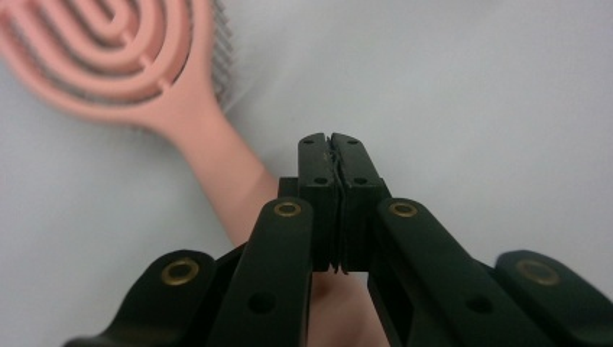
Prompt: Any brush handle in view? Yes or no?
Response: yes

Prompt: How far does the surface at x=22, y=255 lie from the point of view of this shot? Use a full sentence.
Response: The distance from the camera to the surface at x=22, y=255 is 0.127 m.

